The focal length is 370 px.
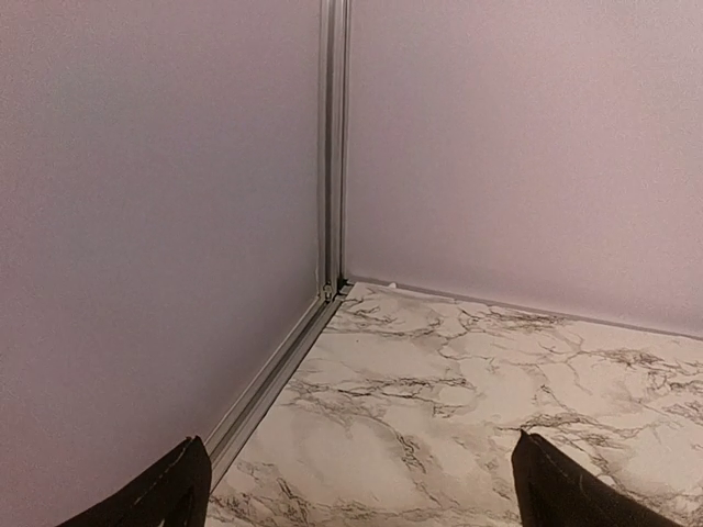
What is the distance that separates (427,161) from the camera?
0.466 metres

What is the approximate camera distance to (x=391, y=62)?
42.4 cm

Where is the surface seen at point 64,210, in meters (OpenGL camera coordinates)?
(-0.158, 0.033, -0.154)

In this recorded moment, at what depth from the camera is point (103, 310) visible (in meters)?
0.191

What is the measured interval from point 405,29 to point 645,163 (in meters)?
0.354

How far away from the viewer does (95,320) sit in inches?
7.27

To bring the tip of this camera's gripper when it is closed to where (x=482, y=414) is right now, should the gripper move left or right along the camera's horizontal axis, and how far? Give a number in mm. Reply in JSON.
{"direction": "right", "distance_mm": 112}

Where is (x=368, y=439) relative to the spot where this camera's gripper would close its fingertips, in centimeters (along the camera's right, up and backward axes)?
(0.7, -8.6, -19.2)

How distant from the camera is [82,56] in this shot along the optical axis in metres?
0.138

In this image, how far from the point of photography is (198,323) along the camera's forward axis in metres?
0.290

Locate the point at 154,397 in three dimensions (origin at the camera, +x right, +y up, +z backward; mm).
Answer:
(-155, -96, -241)

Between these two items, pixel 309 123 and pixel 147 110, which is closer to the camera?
pixel 147 110

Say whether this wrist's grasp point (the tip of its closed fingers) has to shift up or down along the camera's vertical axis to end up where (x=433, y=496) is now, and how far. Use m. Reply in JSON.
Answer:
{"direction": "down", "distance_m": 0.113}

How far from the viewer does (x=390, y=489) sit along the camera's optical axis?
24.3 centimetres

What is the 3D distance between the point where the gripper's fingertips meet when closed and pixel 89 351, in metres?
0.187

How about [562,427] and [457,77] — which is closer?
[562,427]

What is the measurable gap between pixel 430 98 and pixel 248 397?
1.332 feet

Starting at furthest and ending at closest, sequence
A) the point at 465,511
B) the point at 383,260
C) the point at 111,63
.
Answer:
1. the point at 383,260
2. the point at 465,511
3. the point at 111,63

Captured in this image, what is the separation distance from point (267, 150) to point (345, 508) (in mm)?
329

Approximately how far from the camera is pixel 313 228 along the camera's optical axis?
1.667 ft

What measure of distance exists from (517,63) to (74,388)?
0.530 metres

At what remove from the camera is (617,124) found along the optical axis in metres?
0.362

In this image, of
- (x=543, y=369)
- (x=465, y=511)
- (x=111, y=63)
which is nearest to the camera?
(x=111, y=63)

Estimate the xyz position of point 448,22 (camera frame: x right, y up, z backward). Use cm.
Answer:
(11.2, 30.8, -38.0)

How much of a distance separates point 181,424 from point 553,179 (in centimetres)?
49.2

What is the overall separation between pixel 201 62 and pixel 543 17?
390 mm

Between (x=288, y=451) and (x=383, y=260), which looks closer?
(x=288, y=451)
